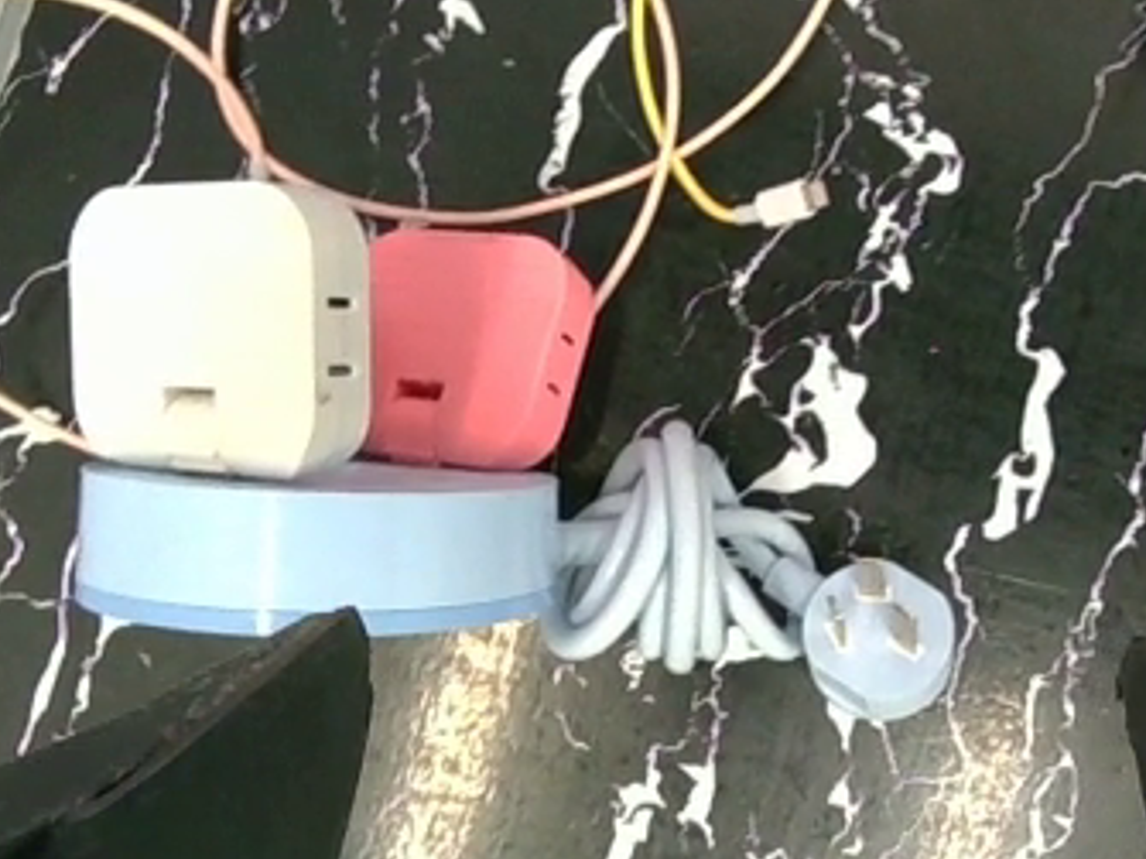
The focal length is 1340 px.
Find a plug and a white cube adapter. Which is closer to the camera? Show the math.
Plug: pixel (877, 617), depth ≈ 31.2 cm
White cube adapter: pixel (213, 292), depth ≈ 25.2 cm
Comparison: 25.2 < 31.2
Answer: white cube adapter
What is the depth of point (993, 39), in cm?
36.1
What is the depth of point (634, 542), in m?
0.299
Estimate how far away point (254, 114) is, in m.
0.354
